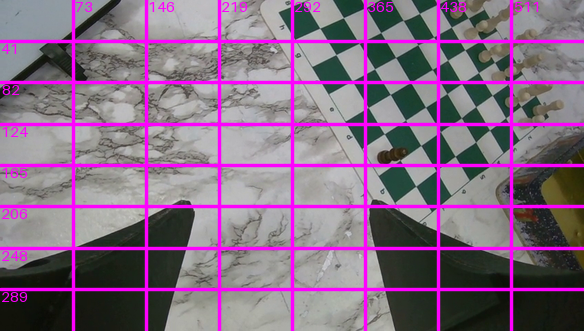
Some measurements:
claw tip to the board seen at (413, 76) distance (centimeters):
31.5
